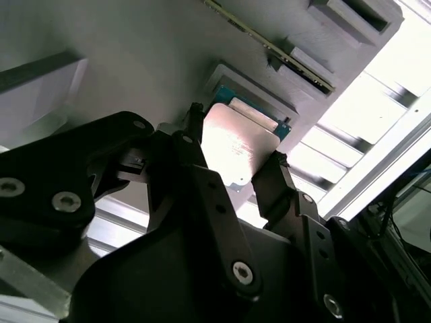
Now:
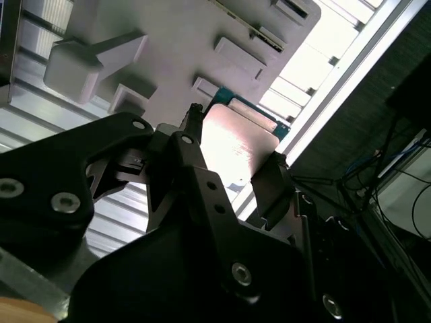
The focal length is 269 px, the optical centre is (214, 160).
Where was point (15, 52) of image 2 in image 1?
out of view
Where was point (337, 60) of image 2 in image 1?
[415, 98]
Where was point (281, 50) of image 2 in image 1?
[329, 91]
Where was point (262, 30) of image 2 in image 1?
[295, 54]
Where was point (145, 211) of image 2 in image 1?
hidden
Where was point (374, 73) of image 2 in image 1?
hidden
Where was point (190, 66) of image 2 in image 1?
[164, 109]
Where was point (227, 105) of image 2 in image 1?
moved
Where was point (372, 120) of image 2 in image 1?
hidden
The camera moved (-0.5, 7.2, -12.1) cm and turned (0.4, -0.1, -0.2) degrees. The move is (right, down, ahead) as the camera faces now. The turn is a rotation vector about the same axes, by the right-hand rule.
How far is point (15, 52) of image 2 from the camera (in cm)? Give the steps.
In image 1: out of view, so can't triangulate
Depth ≈ 28.5 cm
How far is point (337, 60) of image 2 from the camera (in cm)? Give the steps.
In image 1: (415, 98)
Lens distortion: small
Corrected for the turn = (415, 98) rotated by (-0.4, 0.1, 0.2) degrees = (416, 101)
Parallax in x = 416 - 337 = 79 px
Pixels from centre = 416 - 214 = 202 px
Depth = (focal length · move right - pixels from centre · move ahead) / parallax = (269 · (-0.5) - 202 · (-12.1)) / 79 = (-134.5 - (-2444.2)) / 79 = 2309.7 / 79 = 29.2 cm
